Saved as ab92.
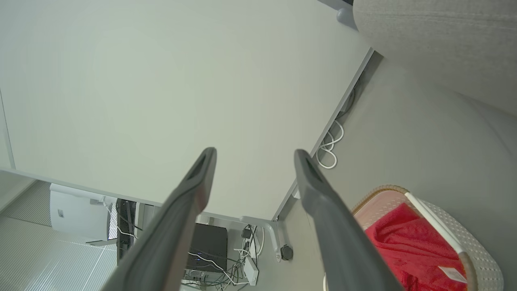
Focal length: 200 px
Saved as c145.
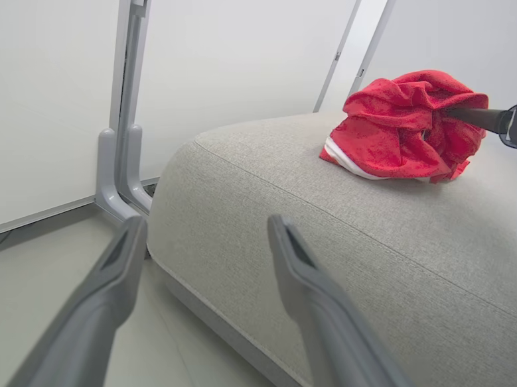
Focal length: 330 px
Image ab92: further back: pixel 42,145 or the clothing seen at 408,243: Pixel 42,145.
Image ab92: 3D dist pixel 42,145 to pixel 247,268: 1302 millimetres.
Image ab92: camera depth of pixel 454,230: 305 millimetres.
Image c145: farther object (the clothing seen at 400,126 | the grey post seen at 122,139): The grey post.
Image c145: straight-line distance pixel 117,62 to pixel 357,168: 505 millimetres.
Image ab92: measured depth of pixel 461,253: 253 millimetres.
